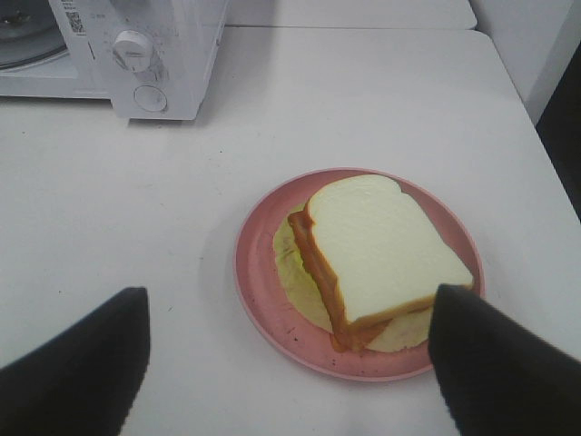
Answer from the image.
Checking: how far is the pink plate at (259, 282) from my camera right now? Approximately 39.4 cm
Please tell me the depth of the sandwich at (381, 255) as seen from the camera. Approximately 36.1 cm
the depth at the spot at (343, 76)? Approximately 61.5 cm
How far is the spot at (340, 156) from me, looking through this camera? Approximately 51.2 cm
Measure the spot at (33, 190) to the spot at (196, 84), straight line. Approximately 20.7 cm
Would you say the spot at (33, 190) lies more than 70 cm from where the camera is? No
